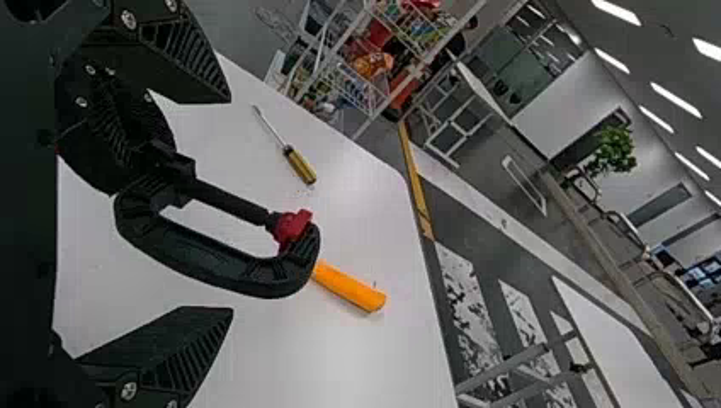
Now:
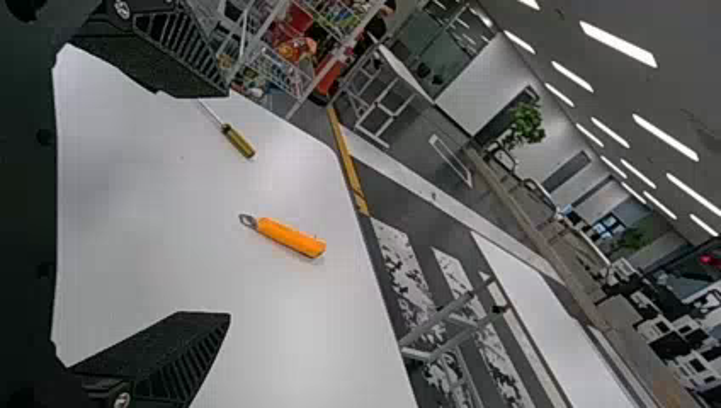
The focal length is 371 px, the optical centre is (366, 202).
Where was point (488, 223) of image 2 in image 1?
[563, 257]
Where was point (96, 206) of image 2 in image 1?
[127, 241]
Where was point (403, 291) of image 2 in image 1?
[464, 326]
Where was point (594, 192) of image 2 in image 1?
[692, 231]
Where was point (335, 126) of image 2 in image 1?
[405, 142]
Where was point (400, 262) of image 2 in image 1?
[463, 294]
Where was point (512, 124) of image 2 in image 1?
[597, 150]
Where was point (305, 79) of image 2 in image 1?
[378, 95]
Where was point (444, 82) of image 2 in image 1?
[522, 101]
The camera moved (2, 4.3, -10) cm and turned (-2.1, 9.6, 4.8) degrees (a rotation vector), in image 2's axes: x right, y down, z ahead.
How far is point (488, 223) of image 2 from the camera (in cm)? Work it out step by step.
Match in image 1: (563, 257)
Lens distortion: small
Without the rotation = (563, 257) rotated by (2.1, -9.6, -4.8) degrees = (492, 227)
Parallax in x = 492 − 488 = 4 px, too small to triangulate
Depth ≈ 512.6 cm
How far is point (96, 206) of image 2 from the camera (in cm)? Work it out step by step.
Match in image 1: (127, 241)
Lens distortion: small
Without the rotation = (127, 241) rotated by (2.1, -9.6, -4.8) degrees = (33, 257)
Parallax in x = 33 − 96 = -63 px
Pixels from centre = 33 − 366 = -333 px
Depth = (focal length × move right − pixels from centre × move ahead) / parallax = (371 × 2 − (-333) × (-10)) / (-63) = (742 − 3330) / (-63) = -2588 / (-63) = 41.1 cm
